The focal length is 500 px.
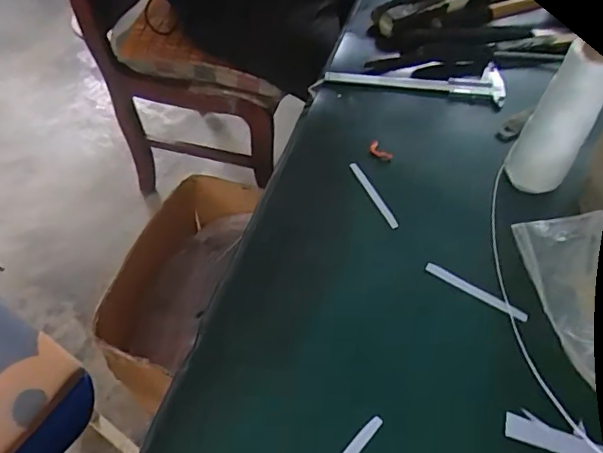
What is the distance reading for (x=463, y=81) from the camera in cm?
62.4

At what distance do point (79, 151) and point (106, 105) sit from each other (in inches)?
7.55

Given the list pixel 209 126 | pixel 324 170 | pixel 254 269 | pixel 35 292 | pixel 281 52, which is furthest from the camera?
pixel 209 126

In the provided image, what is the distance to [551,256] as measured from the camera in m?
0.40

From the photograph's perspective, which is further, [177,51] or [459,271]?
[177,51]

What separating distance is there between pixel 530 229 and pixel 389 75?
1.043 ft

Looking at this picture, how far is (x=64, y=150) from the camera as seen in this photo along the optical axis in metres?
1.69

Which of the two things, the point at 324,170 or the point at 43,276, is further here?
the point at 43,276

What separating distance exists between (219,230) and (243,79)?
323mm

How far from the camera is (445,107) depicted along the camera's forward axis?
0.61m

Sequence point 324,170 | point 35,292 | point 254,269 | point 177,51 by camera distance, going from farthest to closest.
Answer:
point 35,292, point 177,51, point 324,170, point 254,269

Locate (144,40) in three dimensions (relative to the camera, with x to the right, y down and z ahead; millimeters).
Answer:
(-330, -391, 1056)

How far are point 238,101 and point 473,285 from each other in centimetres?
75.0

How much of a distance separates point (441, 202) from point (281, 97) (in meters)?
0.60

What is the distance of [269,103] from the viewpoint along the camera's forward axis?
107.2cm

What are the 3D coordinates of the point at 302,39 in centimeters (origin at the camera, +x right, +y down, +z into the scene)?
(0.2, -38.4, 103.4)

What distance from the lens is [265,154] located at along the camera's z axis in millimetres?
1215

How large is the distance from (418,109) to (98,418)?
0.96 metres

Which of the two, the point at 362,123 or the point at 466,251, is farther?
the point at 362,123

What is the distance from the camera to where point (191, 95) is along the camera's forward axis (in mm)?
1109

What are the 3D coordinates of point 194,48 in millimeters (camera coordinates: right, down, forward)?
(-214, -356, 1007)

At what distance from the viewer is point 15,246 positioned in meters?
1.41

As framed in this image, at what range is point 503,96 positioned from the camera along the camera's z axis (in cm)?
60.3
